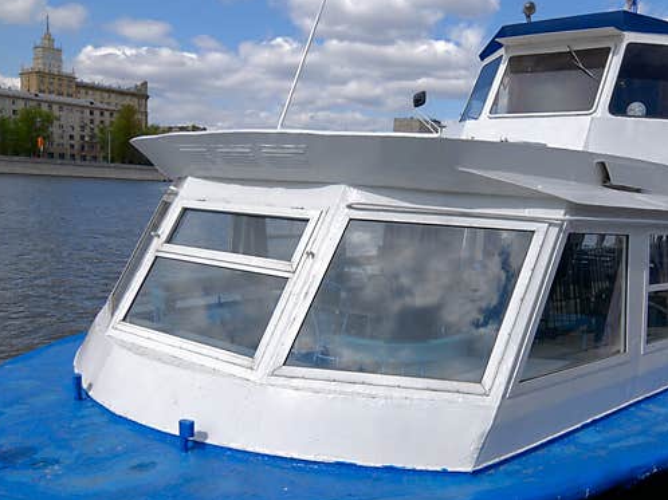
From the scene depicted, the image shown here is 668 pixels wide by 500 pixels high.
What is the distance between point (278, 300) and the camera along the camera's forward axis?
4.48 m

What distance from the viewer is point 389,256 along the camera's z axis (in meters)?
4.41

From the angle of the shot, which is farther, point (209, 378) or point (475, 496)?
point (209, 378)

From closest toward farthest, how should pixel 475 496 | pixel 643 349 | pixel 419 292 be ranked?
pixel 475 496
pixel 419 292
pixel 643 349

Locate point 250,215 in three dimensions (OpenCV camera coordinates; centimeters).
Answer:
(-53, -21, 497)

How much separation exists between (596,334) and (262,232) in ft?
7.51

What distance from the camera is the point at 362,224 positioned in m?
4.47

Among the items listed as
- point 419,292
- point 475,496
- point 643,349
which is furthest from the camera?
point 643,349

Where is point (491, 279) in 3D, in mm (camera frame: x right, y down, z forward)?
(916, 170, 4348)

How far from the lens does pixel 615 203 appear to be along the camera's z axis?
4.70 meters

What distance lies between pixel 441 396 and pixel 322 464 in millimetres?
736

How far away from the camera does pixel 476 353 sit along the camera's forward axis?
4222mm

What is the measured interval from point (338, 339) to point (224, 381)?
69cm

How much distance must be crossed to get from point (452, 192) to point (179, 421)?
203 centimetres

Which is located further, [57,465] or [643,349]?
[643,349]

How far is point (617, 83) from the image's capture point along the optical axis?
23.4 ft

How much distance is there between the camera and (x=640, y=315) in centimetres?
508

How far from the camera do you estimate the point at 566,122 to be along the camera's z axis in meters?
7.21

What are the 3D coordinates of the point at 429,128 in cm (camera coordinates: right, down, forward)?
(106, -132, 839)

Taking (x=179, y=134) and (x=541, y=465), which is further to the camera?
(x=179, y=134)

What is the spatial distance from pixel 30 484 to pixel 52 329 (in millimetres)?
10747

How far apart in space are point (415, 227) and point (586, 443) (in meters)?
1.66

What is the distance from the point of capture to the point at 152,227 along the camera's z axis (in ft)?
18.5
